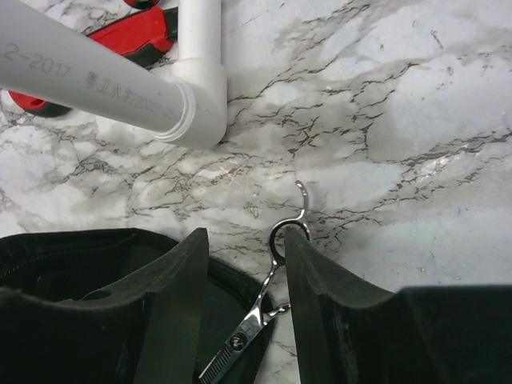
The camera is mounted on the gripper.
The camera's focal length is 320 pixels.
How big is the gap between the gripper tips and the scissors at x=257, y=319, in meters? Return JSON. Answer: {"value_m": 0.061}
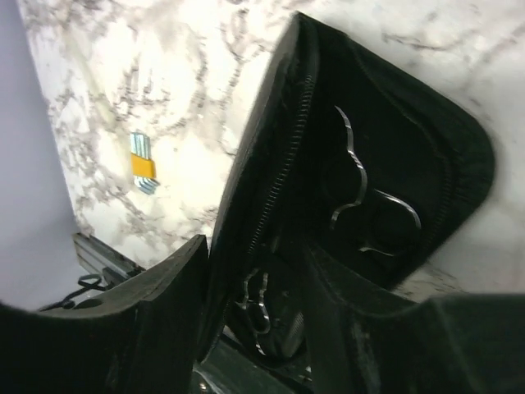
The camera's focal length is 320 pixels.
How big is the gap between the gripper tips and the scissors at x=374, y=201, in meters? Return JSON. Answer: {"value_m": 0.058}
